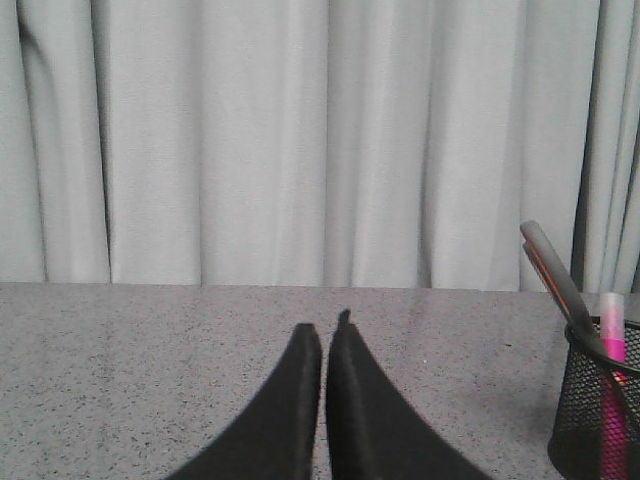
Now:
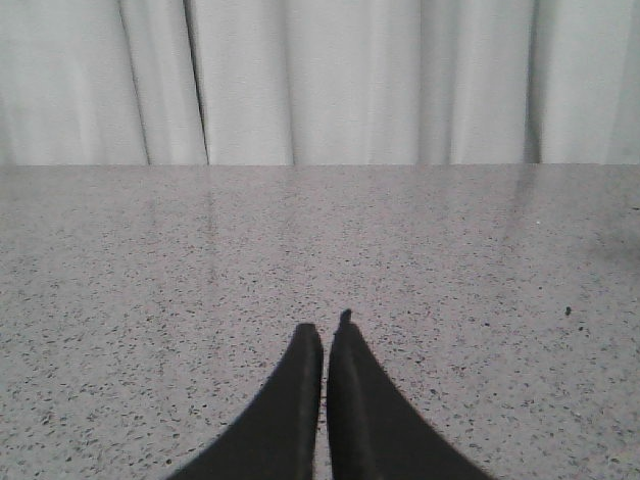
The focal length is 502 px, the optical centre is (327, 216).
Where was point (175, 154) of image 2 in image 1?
[75, 270]
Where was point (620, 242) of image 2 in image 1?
[492, 386]
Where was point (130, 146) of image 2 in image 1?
[26, 262]
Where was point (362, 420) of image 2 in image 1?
on the gripper
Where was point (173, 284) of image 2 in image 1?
[58, 447]
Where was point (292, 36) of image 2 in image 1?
[206, 163]
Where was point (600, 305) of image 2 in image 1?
hidden
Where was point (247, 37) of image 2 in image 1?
[161, 164]
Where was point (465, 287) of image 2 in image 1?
hidden
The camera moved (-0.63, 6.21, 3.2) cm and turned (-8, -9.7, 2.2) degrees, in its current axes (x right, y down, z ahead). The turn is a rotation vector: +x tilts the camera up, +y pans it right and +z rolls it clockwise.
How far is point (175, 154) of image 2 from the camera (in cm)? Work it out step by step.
In image 1: (75, 270)
Lens distortion: small
Corrected for the turn = (75, 270) rotated by (8, 9.7, -2.2) degrees = (176, 206)
Disparity in y = 206 - 154 = 52 px
Pixels from centre = 206 - 216 = -10 px
Depth = (focal length * move down - pixels from centre * move ahead) / disparity = (502 * 6.21 - (-10) * 3.2) / 52 = (3117.42 - (-32)) / 52 = 3149.42 / 52 = 60.6 cm
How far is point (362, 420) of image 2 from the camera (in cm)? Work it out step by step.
In image 1: it moves with the camera, so can't triangulate
Depth: about 7.5 cm
